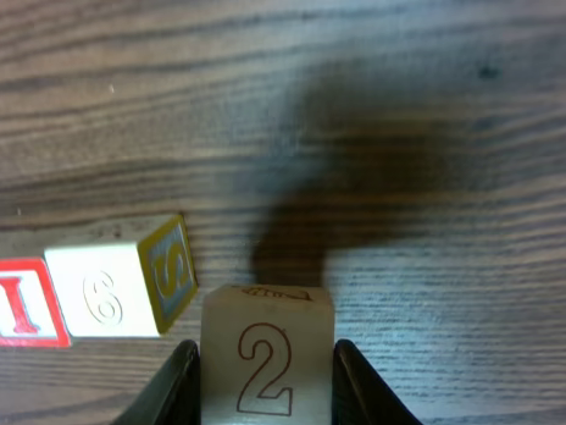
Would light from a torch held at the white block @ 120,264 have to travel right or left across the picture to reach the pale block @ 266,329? right
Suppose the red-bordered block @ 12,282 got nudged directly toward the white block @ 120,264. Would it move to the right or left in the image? right
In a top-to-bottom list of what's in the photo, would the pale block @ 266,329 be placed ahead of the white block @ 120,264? no
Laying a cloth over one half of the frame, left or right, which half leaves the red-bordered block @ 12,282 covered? left
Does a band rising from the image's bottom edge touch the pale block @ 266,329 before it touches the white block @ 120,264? yes
